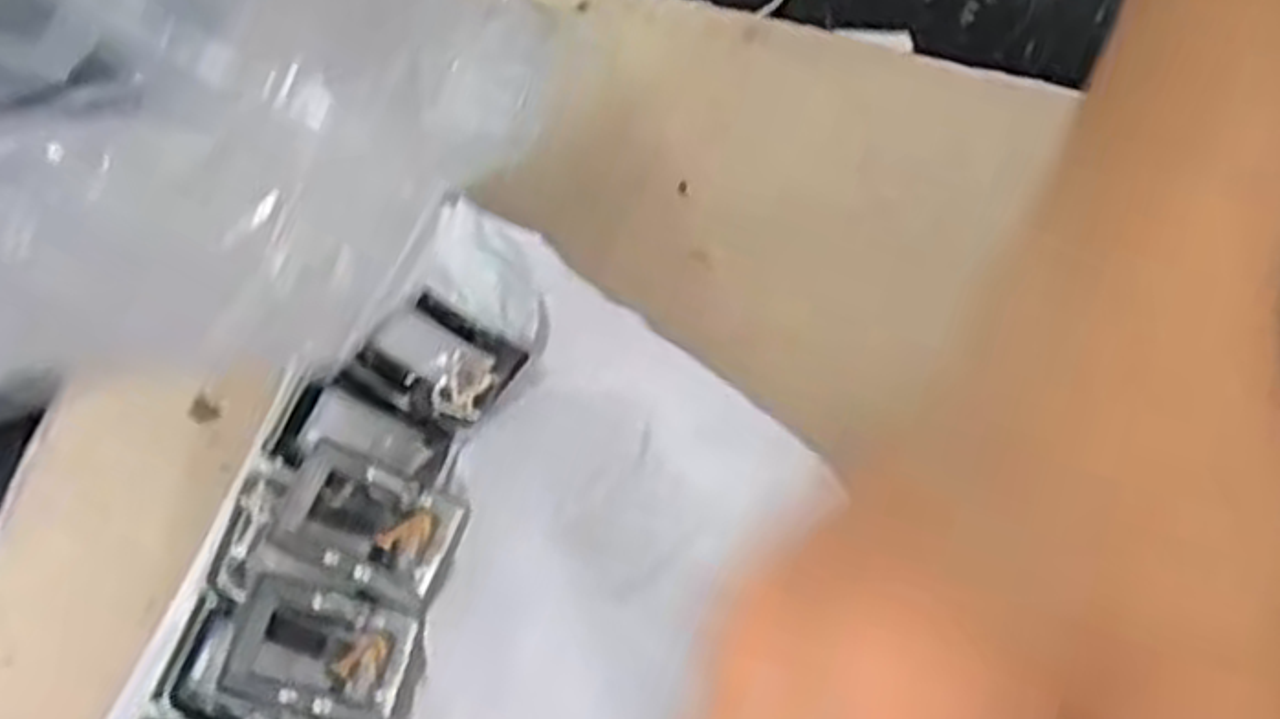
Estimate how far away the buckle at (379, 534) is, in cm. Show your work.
Opposite edges: (285, 490), (450, 561)
Real span ≈ 4.4 cm
Apparent span = √((450 - 285)² + (561 - 490)²) = 180 px
Focal length ≈ 1300 px
Depth = focal length · real span / apparent span = 1300 · 4.4 / 180 = 31.8 cm
